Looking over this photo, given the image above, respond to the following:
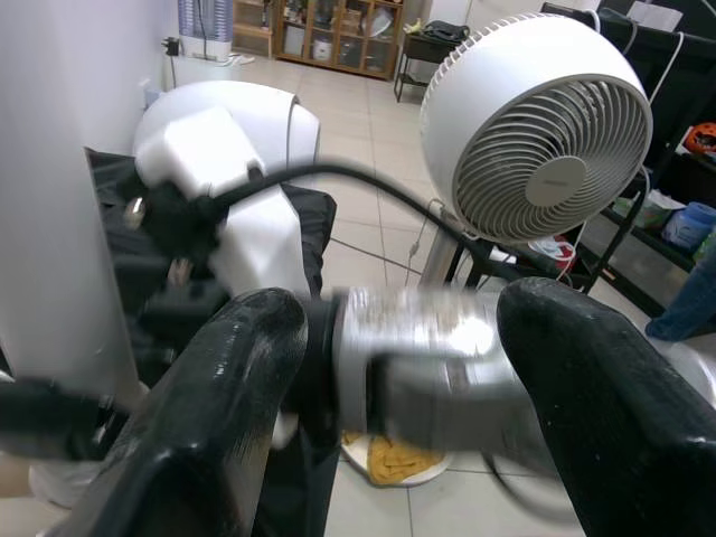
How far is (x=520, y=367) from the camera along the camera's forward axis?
0.10 metres

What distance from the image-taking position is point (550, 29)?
459 millimetres

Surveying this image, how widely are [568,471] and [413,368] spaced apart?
8.5 cm

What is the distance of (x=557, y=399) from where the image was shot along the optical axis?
0.08 m

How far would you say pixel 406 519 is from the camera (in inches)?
35.31

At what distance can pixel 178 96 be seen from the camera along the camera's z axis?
3.558ft

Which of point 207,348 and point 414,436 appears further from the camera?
point 414,436

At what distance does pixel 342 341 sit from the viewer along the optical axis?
0.16 m

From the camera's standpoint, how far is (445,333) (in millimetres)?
161

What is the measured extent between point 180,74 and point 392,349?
1.27 m

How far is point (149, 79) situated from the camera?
1137 millimetres

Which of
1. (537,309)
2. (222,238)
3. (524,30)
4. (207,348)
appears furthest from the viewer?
(524,30)

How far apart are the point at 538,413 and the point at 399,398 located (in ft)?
0.26

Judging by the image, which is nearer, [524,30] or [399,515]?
[524,30]

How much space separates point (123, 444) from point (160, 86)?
53.79 inches

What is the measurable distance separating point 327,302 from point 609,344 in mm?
113

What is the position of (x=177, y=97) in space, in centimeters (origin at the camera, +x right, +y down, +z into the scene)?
(-47.4, -41.4, 108.3)

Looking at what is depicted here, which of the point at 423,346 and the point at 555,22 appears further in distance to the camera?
the point at 555,22

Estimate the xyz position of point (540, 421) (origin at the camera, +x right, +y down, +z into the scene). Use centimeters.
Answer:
(3.3, 3.0, 8.7)

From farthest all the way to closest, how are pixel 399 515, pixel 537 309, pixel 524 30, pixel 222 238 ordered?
pixel 399 515 → pixel 524 30 → pixel 222 238 → pixel 537 309

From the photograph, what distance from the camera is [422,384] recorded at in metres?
0.16

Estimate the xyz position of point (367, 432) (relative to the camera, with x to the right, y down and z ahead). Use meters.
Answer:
(-0.001, 0.066, 0.177)

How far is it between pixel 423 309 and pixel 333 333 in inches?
1.39
